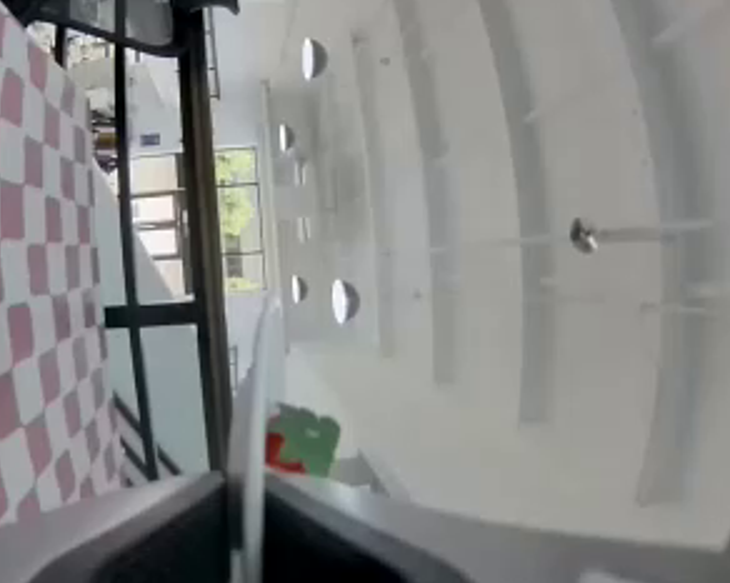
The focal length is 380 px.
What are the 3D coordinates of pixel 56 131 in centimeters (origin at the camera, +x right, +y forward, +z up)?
(-53.5, 49.5, 30.5)

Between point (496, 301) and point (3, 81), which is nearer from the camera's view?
point (3, 81)

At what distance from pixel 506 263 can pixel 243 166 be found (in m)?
4.269

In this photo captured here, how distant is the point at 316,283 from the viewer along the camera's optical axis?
20.047 ft

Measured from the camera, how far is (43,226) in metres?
0.456

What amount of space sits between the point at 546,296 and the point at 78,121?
3.553 meters

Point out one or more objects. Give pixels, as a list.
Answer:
- plate (253, 449)

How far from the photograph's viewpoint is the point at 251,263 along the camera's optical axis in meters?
5.984

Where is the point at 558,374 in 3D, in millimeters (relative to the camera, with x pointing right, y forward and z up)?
(1699, 3332, -692)

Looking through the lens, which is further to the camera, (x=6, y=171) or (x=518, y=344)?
(x=518, y=344)

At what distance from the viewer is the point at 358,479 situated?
11.816 feet

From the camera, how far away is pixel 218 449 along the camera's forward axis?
88.0 centimetres

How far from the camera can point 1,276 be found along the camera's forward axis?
1.102 ft

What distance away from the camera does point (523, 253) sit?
3.527m

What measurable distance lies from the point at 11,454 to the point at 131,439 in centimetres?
216.1

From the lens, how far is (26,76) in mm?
379

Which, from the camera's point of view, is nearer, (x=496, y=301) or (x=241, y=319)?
(x=496, y=301)

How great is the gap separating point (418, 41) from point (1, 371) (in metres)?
4.780
